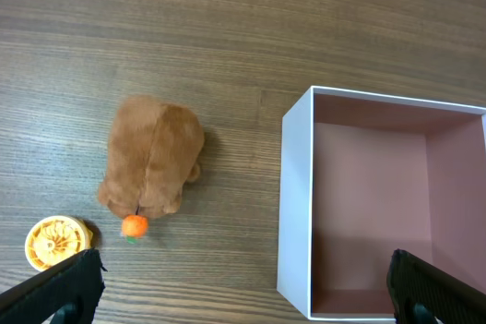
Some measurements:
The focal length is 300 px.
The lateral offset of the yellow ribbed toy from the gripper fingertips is 17 cm left.
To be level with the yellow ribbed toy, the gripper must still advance 14 cm.
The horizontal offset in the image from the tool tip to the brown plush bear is 7 cm left.
